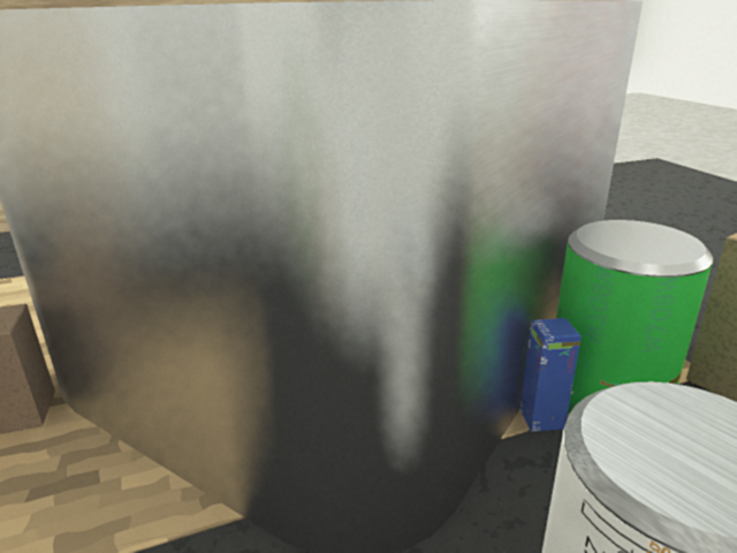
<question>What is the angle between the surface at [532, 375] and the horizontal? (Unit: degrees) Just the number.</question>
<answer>90</answer>
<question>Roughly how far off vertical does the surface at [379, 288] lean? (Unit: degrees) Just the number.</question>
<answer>0</answer>
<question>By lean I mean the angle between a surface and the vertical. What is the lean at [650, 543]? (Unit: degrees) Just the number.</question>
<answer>2</answer>
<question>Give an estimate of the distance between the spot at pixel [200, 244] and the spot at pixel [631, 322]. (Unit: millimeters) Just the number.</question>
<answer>221</answer>
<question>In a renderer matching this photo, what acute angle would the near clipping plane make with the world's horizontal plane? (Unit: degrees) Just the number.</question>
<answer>64</answer>
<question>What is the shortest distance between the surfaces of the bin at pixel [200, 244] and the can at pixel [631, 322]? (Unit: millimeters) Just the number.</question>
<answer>6</answer>
